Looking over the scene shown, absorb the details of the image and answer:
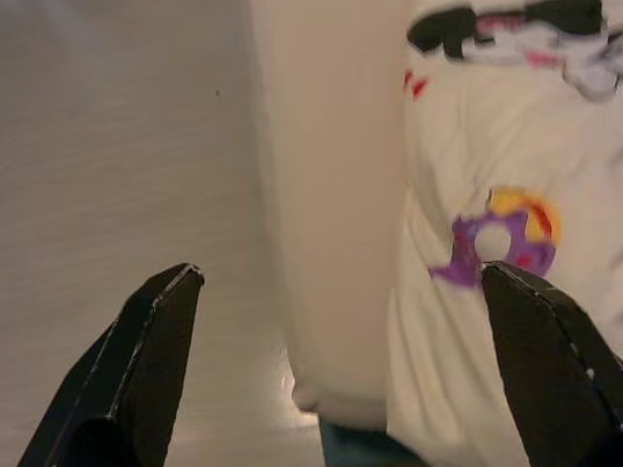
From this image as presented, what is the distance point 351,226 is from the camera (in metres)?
0.502

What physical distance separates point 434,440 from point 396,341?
96 mm

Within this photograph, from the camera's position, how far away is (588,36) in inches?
16.68

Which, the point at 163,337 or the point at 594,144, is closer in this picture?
the point at 163,337

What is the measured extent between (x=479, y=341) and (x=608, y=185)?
5.12 inches

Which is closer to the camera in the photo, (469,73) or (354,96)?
(469,73)

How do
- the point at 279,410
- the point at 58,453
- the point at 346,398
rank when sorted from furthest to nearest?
the point at 279,410, the point at 346,398, the point at 58,453

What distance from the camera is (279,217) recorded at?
1.761 ft

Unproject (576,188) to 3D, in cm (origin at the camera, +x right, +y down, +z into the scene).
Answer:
(16.4, -2.8, 28.6)

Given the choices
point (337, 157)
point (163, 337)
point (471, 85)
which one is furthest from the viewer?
point (337, 157)

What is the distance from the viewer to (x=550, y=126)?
322 mm

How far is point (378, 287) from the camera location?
46.8 centimetres

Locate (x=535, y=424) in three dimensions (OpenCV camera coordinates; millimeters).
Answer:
(41, 35, 85)

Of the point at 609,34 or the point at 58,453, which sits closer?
the point at 58,453

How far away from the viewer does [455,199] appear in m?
0.356

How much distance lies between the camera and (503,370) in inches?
3.95

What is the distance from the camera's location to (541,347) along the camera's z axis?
0.275 feet

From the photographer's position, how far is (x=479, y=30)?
43.5 cm

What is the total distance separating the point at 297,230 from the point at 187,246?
22.80 inches

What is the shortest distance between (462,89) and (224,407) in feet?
2.370

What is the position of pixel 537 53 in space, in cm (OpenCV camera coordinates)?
(19.1, -15.1, 38.7)

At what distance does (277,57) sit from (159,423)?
0.603 metres
